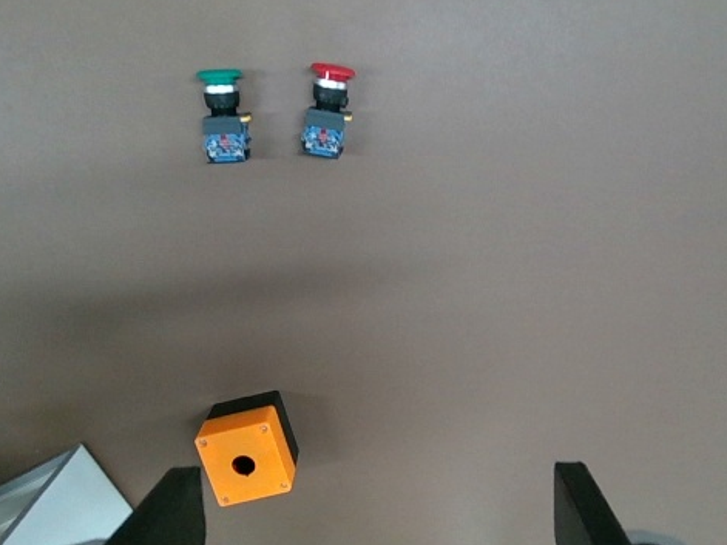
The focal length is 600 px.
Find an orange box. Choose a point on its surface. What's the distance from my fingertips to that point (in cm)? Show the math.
Where the fingertips would meet: pixel (379, 474), depth ≈ 16.4 cm
Orange box: pixel (246, 440), depth ≈ 55.6 cm
Forward = object depth - fingertip depth = 55.6 - 16.4 = 39.2 cm
Right of the fingertips ≈ -15.0 cm
Down from the fingertips ≈ 11.2 cm
Straight-line distance = sqrt(forward^2 + right^2 + down^2) = sqrt(39.2^2 + (-15.0)^2 + 11.2^2) = 43.4 cm
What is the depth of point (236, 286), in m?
0.579
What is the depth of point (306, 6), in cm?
51.4
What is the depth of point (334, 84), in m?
0.507
